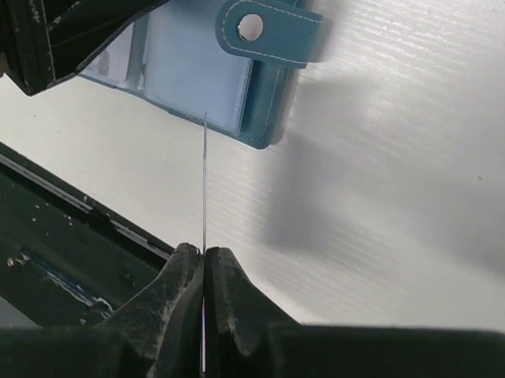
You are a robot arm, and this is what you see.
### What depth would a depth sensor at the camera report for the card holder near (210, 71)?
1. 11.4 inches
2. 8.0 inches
2

